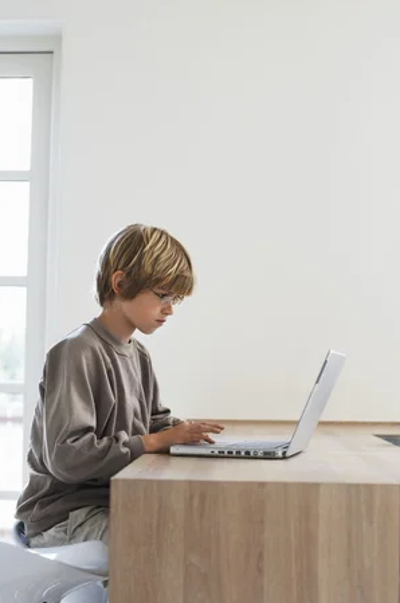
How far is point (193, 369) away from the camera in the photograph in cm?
254

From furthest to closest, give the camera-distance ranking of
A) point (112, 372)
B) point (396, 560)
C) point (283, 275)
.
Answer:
point (283, 275), point (112, 372), point (396, 560)

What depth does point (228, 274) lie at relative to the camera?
256 centimetres

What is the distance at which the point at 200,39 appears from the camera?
2613mm

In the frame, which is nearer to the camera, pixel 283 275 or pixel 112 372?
pixel 112 372

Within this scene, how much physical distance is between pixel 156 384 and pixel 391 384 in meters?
0.81

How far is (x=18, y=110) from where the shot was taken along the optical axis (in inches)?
111

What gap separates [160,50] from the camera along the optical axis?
261cm

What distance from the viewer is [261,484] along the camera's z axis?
4.24 ft

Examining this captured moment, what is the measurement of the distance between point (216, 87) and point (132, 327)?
1.03 meters

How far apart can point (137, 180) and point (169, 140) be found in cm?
15

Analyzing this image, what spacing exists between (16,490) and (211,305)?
2.76ft

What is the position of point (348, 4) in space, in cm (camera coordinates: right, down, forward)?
(43, -87, 262)

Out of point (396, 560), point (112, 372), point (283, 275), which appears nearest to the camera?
point (396, 560)

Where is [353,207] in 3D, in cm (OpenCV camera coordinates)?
(44, -27, 257)

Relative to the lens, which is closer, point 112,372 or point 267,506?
point 267,506

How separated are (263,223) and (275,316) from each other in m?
0.27

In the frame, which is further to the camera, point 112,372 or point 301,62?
point 301,62

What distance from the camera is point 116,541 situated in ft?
4.23

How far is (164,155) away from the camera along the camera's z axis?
2.59 meters

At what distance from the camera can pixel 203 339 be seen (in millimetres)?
2548

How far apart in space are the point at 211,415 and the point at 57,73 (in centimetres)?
115

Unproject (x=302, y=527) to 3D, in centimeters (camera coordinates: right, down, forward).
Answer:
(15, 33, 128)
